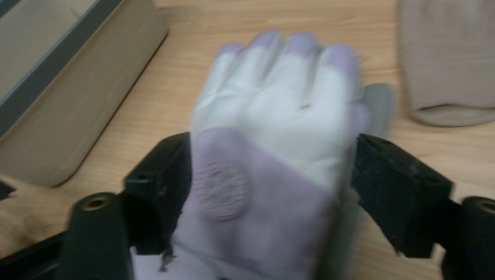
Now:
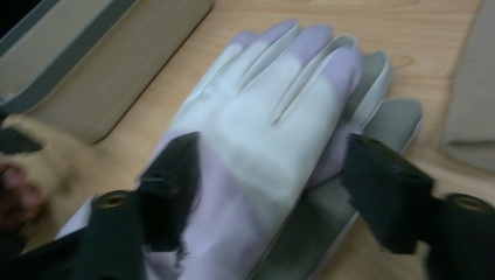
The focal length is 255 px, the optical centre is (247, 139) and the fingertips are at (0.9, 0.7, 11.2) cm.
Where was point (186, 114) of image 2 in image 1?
[211, 115]
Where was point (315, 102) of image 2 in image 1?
[334, 86]
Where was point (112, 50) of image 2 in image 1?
[78, 78]
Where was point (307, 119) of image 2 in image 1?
[332, 100]
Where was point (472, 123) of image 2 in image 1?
[426, 94]
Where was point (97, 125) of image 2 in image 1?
[64, 162]
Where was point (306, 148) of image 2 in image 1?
[338, 123]
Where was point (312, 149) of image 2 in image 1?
[343, 123]
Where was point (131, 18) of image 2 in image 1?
[95, 44]
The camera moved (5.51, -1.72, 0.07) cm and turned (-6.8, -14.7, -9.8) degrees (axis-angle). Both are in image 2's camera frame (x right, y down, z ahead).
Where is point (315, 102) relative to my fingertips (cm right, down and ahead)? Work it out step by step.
Match in image 1: (334, 86)
Lens distortion: small
Without the rotation = (334, 86) rotated by (6.8, 14.7, 9.8) degrees = (433, 68)
Disparity in x = 433 - 315 = 118 px
Pixels from centre = 433 - 247 = 186 px
Depth = (focal length * move right - pixels from centre * move ahead) / disparity = (255 * 5.51 - 186 * 0.07) / 118 = (1405.05 - 13.02) / 118 = 1392.03 / 118 = 11.8 cm
Right of the camera = (x - centre x) * depth / focal length = (315 - 247) * 11.8 / 255 = 3.1 cm
Down from the camera = (y - centre y) * depth / focal length = (102 - 139) * 11.8 / 255 = -1.7 cm
Offset = (right, down, depth) - fingertips = (3.1, -1.7, 11.8) - (0.9, 0.7, 11.2) = (2.2, -2.4, 0.6) cm
Is that point where the fingertips would close? no
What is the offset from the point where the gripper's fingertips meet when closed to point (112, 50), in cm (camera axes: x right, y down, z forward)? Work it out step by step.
Match in image 1: (78, 78)
Lens distortion: small
Without the rotation = (78, 78) rotated by (6.8, 14.7, 9.8) degrees = (169, 33)
Disparity in x = 169 - 112 = 57 px
Pixels from centre = 169 - 247 = -78 px
Depth = (focal length * move right - pixels from centre * move ahead) / disparity = (255 * 5.51 - (-78) * 0.07) / 57 = (1405.05 - (-5.46)) / 57 = 1410.51 / 57 = 24.7 cm
Right of the camera ≈ -13.2 cm
Down from the camera ≈ -8.7 cm
Offset = (right, down, depth) - fingertips = (-13.2, -8.7, 24.7) - (0.9, 0.7, 11.2) = (-14.1, -9.4, 13.5) cm
Is that point where the fingertips would close? no
